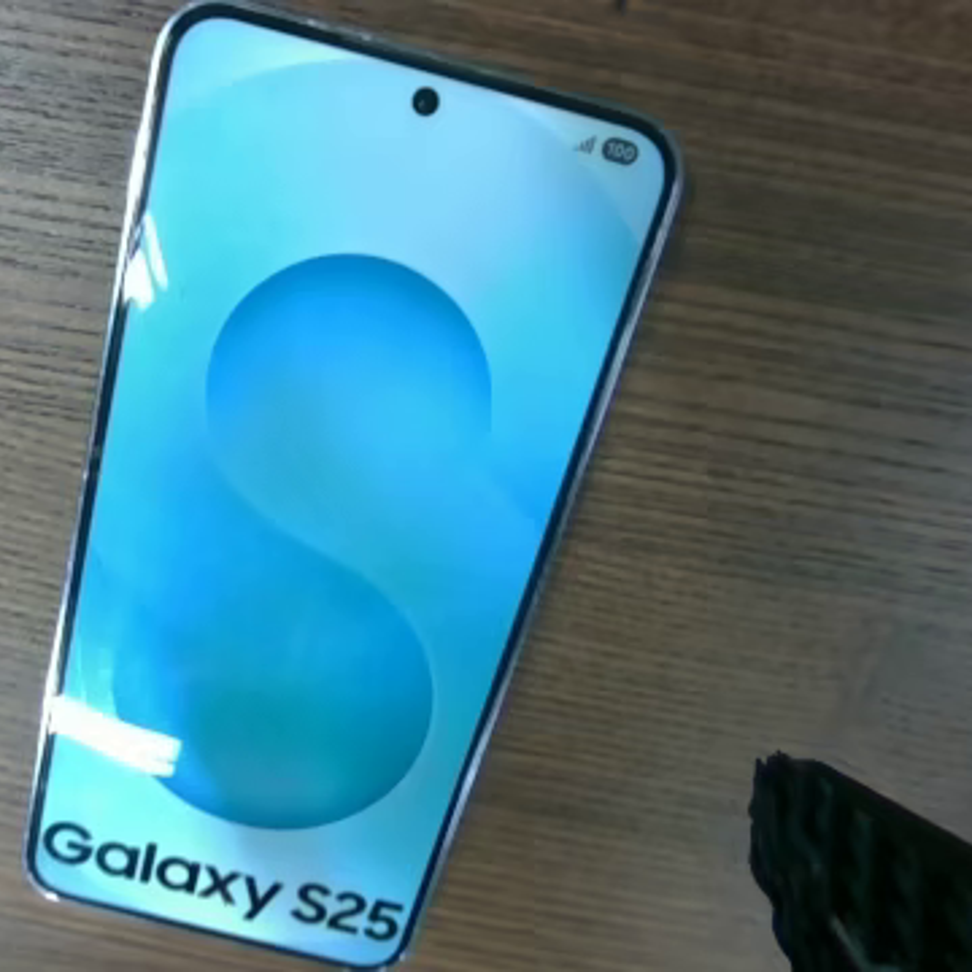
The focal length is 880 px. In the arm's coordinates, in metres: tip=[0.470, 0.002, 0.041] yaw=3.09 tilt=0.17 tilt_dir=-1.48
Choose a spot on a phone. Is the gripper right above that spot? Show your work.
Phone: pixel (395, 233)
Spot straight below the gripper: (364, 625)
Offset right in the picture ~ 0.003 m
Offset up in the picture ~ 0.059 m
Picture right, in the arm's axes = (cos(yaw), sin(yaw)) = (cos(3.09), sin(3.09)) = (-0.999, 0.052)
Picture up, in the arm's axes = (-sin(yaw), cos(yaw)) = (-0.052, -0.999)
Move = offset right * picture right + offset up * picture up = 0.003 * (-0.999, 0.052) + 0.059 * (-0.052, -0.999) = (-0.006, -0.059) m
New position = tip + move = (0.470, 0.002) + (-0.006, -0.059) = (0.464, -0.057) m
Distance to move = sqrt((-0.006)**2 + (-0.059)**2) = 0.059 m
Lined up (within 0.02 m)? 0.059 >= 0.02, so no
